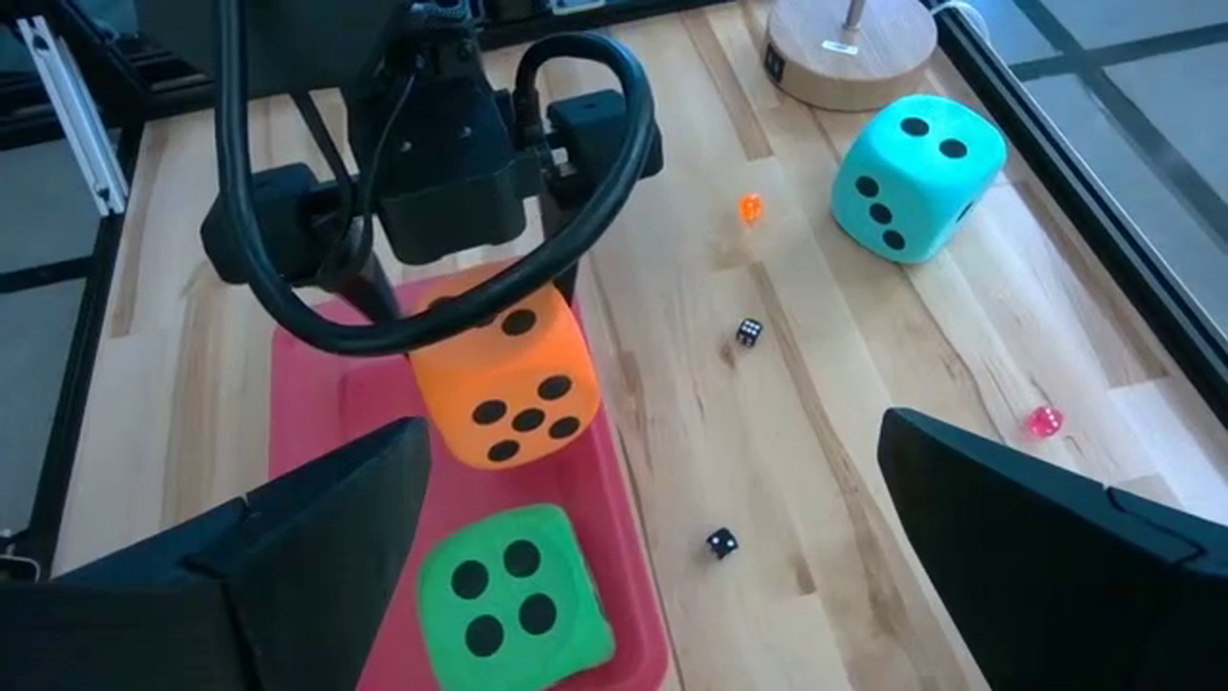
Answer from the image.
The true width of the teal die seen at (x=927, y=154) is 83 millimeters.
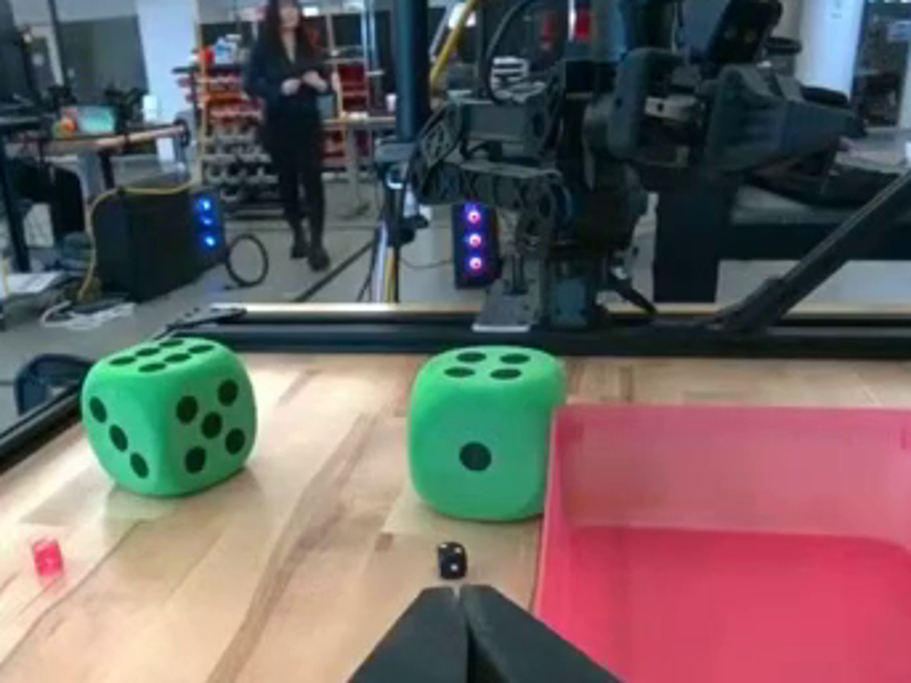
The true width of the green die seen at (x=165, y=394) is 106 millimeters.
